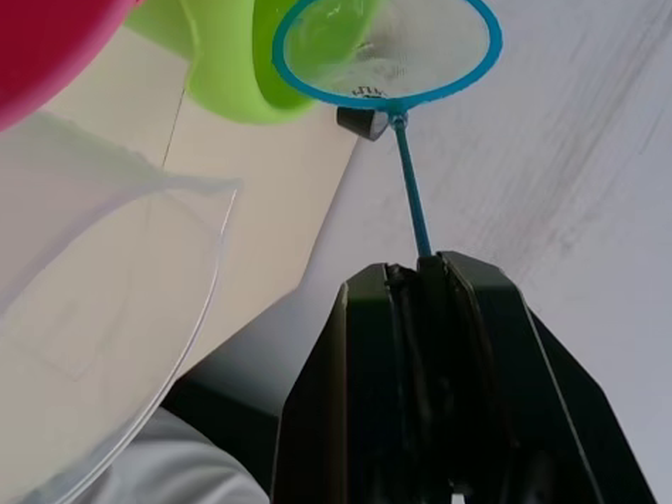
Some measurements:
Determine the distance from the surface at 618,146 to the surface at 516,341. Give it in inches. Roughly 25.0 in
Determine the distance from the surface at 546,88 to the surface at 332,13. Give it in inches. Roughly 19.4 in
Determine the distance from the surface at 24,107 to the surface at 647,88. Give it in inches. Roughly 25.1 in
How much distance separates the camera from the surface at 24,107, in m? Roughly 0.117 m
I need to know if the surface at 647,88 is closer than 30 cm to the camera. No
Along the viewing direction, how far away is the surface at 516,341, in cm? Roughly 6.3 cm
